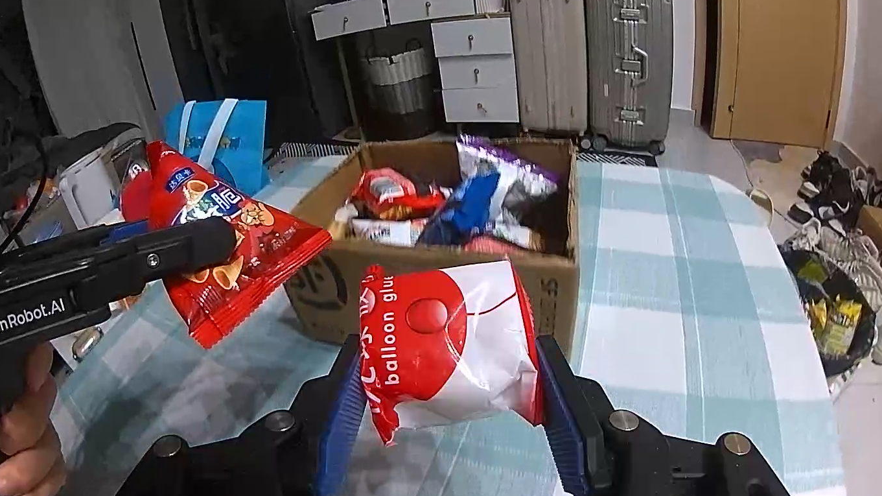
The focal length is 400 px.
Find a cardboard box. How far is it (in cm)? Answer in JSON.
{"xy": [321, 292], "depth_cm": 25.7}
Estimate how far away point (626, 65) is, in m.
1.352
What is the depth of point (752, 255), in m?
0.303
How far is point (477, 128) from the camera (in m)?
1.817
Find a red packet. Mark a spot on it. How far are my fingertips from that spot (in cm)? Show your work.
Where the fingertips would meet: pixel (454, 357), depth ≈ 12.9 cm
Red packet: pixel (448, 342), depth ≈ 10.7 cm
Forward = object depth - fingertip depth = 10.7 - 12.9 = -2.2 cm
Right of the fingertips ≈ -0.2 cm
Down from the fingertips ≈ -1.1 cm
Distance = √(forward² + right² + down²) = √((-2.2)² + (-0.2)² + (-1.1)²) = 2.5 cm
